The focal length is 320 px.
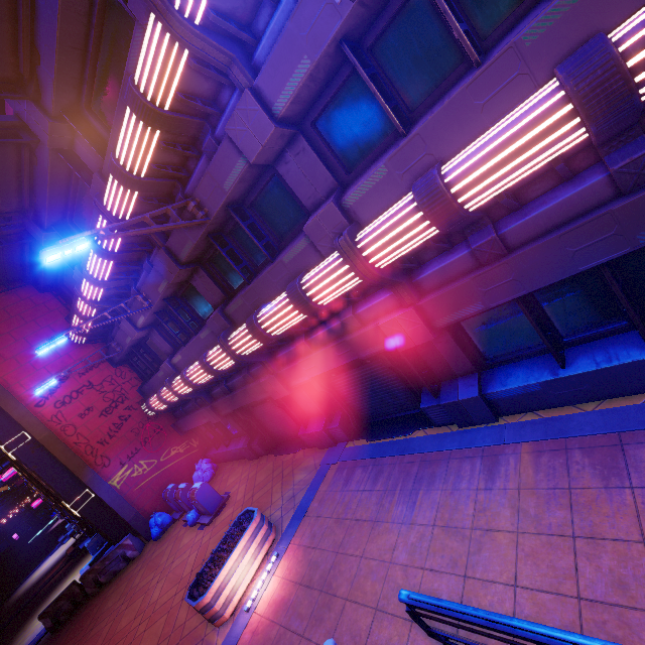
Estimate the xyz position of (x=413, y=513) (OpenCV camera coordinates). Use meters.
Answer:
(1.73, 3.63, 6.13)

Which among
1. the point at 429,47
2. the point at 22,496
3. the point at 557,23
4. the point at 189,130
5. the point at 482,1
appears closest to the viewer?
the point at 557,23

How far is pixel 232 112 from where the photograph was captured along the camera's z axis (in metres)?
6.09

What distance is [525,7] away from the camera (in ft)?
12.7

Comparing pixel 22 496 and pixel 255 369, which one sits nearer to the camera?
pixel 255 369

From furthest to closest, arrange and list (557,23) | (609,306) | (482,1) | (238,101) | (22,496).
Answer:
(22,496) > (238,101) > (609,306) > (482,1) > (557,23)

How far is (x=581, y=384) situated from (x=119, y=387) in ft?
57.8

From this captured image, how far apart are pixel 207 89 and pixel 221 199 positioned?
76.3 inches

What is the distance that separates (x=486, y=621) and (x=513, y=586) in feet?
5.28

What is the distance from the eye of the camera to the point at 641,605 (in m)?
3.34

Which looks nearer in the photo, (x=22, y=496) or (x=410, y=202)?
(x=410, y=202)

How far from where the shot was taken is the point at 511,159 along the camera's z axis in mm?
3852

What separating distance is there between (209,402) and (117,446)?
5.57 metres

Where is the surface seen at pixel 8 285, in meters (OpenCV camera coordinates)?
(-13.74, -1.61, 14.12)

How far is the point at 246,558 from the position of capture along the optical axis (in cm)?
764

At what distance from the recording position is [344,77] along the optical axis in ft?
16.9

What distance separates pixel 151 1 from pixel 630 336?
8.97 meters

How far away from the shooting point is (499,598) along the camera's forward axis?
419cm

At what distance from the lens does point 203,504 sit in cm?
1164

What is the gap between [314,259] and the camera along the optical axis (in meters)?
6.68

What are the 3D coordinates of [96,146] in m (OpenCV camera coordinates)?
(-5.84, -4.54, 8.33)

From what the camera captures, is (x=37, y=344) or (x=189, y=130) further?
(x=37, y=344)

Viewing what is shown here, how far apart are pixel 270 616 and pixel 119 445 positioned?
1177 cm
